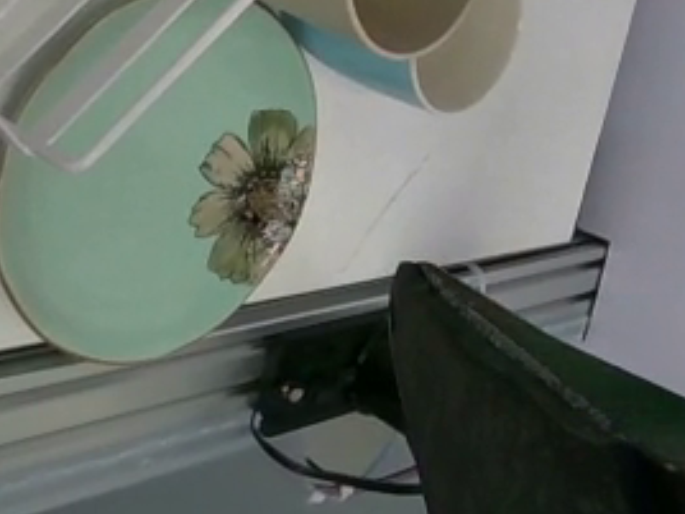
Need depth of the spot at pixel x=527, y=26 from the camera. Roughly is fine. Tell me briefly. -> The spot at pixel x=527, y=26 is at a depth of 71 centimetres.
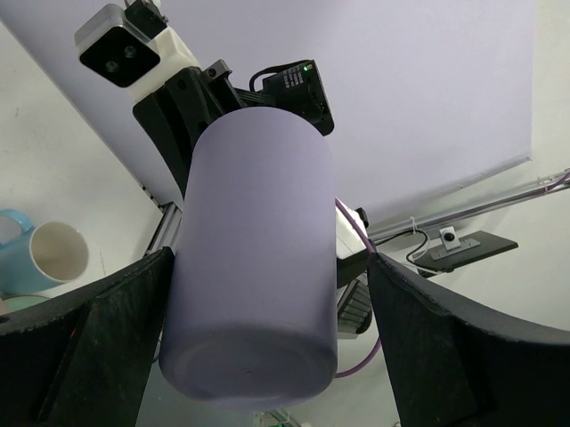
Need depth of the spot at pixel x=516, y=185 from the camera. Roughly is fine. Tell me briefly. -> The spot at pixel x=516, y=185 is at a depth of 83 centimetres.
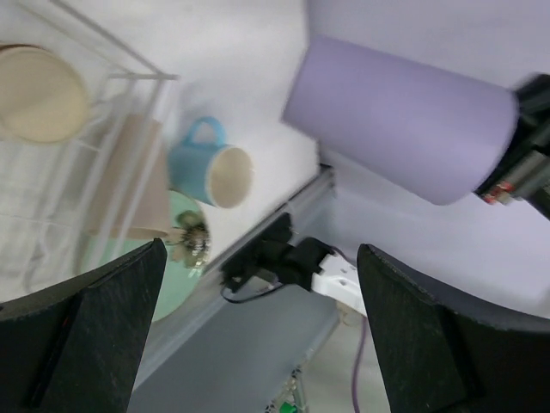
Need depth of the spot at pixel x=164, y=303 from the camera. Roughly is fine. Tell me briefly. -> The spot at pixel x=164, y=303 is at a depth of 50 centimetres.
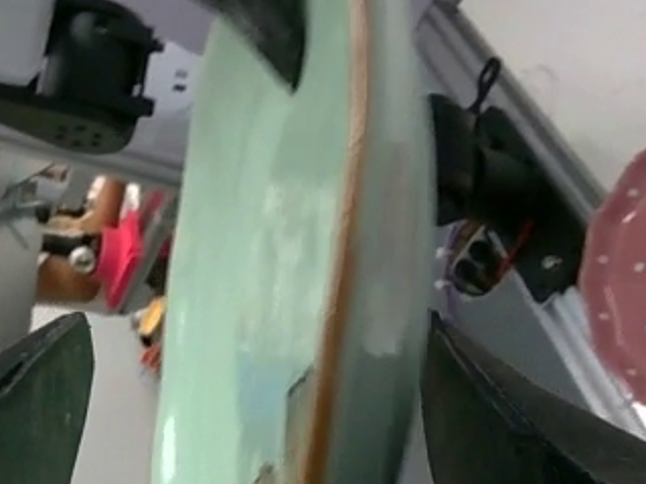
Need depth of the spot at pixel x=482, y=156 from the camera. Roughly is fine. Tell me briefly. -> The spot at pixel x=482, y=156 is at a depth of 65 centimetres.
